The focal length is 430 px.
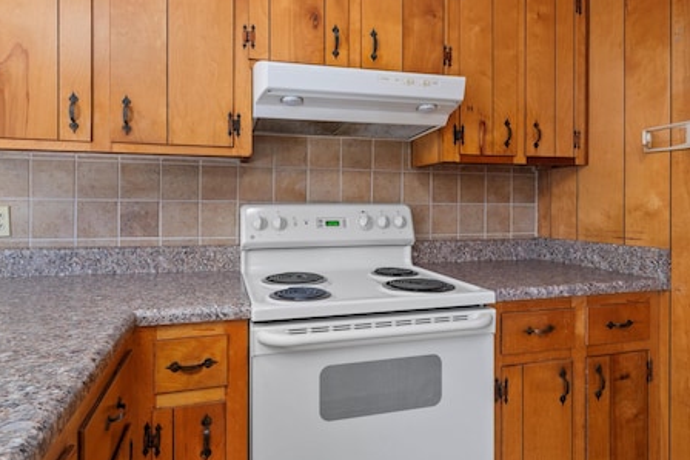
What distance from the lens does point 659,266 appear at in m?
1.72

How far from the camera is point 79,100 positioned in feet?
4.56

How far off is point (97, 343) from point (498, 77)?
1.77 meters

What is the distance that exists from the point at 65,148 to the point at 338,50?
103cm

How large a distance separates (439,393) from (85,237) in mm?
1442

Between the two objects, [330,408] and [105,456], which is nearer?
[105,456]

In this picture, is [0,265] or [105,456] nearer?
[105,456]

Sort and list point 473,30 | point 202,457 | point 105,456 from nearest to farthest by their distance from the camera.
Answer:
1. point 105,456
2. point 202,457
3. point 473,30

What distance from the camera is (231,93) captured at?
5.01ft

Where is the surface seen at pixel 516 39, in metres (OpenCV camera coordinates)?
(0.75, -0.84, 1.87)

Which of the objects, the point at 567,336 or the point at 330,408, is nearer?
the point at 330,408

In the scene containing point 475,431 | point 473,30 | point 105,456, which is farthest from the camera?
point 473,30

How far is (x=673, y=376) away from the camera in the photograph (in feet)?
5.58

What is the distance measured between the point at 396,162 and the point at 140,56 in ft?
3.85

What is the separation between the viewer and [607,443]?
5.57 feet

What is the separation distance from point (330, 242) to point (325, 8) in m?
0.92

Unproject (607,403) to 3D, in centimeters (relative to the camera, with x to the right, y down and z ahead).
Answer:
(98, 65, 169)

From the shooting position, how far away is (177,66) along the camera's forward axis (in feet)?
4.82

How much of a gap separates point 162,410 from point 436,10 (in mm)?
1750

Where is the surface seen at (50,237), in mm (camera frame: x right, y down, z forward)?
(-1148, 27, 1634)

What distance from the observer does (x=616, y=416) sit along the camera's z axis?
67.2 inches

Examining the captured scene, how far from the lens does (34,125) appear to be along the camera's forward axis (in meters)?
1.36

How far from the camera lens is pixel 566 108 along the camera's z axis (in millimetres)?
1971
